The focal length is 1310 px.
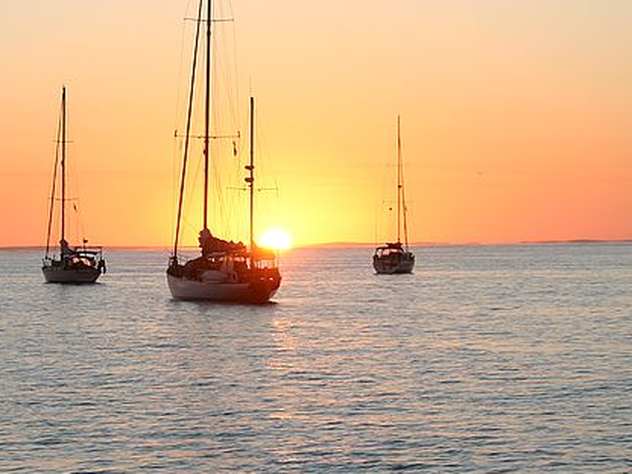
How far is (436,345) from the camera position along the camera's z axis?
7665 cm

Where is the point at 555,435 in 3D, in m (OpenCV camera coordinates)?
(7.21, 6.01, 39.94)

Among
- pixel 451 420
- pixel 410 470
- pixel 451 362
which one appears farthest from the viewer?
pixel 451 362

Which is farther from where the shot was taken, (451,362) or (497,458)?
(451,362)

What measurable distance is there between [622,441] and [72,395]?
71.6ft

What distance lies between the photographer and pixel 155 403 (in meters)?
48.0

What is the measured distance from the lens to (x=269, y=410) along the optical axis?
46.4 meters

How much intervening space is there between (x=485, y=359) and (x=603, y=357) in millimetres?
6188

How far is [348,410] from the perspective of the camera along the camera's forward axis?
46138mm

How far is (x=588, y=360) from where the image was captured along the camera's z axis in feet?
218

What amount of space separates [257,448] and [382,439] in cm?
405

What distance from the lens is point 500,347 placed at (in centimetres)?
7540

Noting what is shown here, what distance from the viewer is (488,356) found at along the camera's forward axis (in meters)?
69.1

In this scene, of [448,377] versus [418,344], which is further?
[418,344]

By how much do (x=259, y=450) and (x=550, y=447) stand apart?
27.1 feet

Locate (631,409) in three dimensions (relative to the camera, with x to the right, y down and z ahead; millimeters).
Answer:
(10977, 6043, 46382)

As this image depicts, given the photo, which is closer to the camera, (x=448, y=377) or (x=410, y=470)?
(x=410, y=470)

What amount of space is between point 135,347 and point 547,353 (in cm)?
2313

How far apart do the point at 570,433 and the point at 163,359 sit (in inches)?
1186

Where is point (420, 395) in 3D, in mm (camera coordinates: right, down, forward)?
(4025, 6177, 50985)

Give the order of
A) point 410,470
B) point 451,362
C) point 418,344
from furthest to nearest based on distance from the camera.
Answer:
point 418,344, point 451,362, point 410,470

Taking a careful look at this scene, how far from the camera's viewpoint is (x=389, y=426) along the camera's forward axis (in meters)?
42.1

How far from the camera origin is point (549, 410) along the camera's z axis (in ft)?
151
